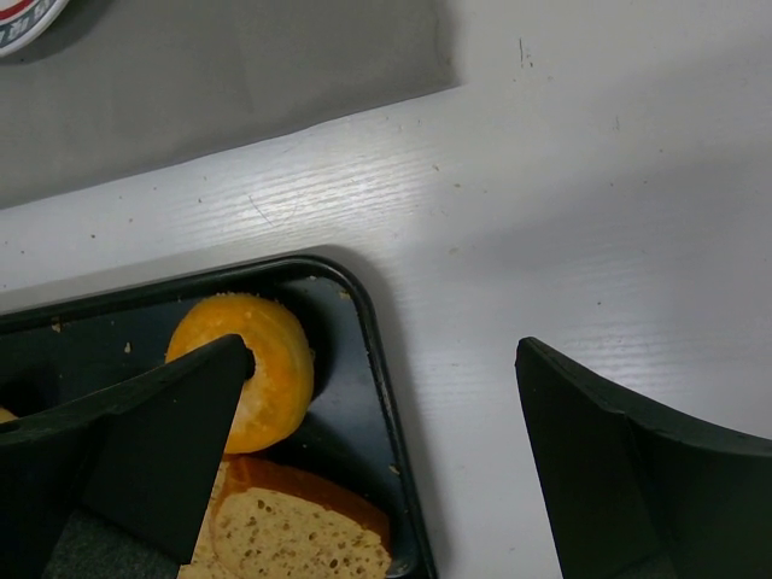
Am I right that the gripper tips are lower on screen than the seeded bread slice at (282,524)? No
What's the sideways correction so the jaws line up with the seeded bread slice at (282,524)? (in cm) Left 5.9 centimetres
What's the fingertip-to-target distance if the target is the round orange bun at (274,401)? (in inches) ~4.9 inches
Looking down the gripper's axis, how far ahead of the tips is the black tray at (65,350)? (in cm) ~8.8 centimetres
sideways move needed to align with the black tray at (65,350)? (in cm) Left 21.9 centimetres
